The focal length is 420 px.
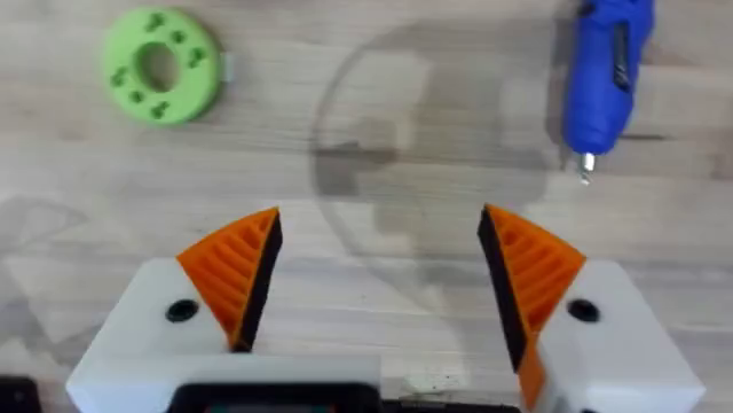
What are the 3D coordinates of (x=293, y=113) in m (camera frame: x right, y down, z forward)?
(-0.066, -0.074, 0.353)

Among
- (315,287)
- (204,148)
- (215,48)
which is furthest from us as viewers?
(315,287)

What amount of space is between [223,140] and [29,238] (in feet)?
0.69

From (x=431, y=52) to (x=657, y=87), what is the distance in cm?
18.8

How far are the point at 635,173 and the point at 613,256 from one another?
3.01 inches

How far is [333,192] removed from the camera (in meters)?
0.37

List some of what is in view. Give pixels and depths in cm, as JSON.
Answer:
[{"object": "lime-green disc", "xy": [162, 64], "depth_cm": 34.3}, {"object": "screwdriver", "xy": [606, 71], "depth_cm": 29.9}]

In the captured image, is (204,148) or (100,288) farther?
(100,288)

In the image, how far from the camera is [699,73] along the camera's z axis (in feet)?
1.11

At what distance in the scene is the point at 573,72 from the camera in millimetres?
316

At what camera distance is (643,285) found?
38.6 cm

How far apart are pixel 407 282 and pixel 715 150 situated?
286 millimetres

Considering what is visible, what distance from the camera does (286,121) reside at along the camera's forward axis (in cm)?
35.5

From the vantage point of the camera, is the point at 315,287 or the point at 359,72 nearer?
the point at 359,72

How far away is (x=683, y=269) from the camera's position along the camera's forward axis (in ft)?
1.25

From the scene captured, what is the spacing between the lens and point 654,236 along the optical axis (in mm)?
374

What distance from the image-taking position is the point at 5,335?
416mm

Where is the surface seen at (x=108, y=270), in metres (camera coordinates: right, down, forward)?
(-0.249, 0.066, 0.395)
